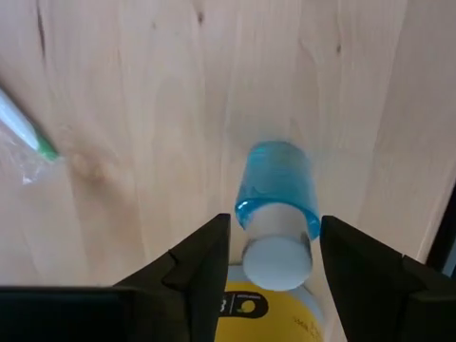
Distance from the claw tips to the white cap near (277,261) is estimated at 0.016m.
